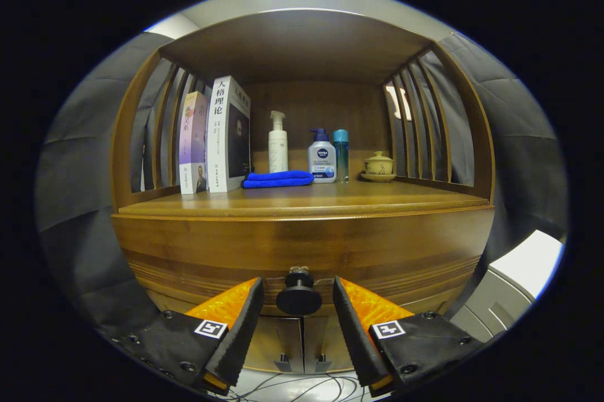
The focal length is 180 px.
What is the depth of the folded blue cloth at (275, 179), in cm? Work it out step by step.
True size ≈ 13.2 cm
Edge pixels: (243, 181), (313, 177)
Size in pixels = √((313 - 243)² + (181 - 177)²) = 70 px
Depth = focal length · true size / size in pixels = 180 · 13.2 / 70 = 33.9 cm
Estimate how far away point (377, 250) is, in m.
0.153
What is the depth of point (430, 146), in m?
0.277
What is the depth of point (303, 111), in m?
0.445
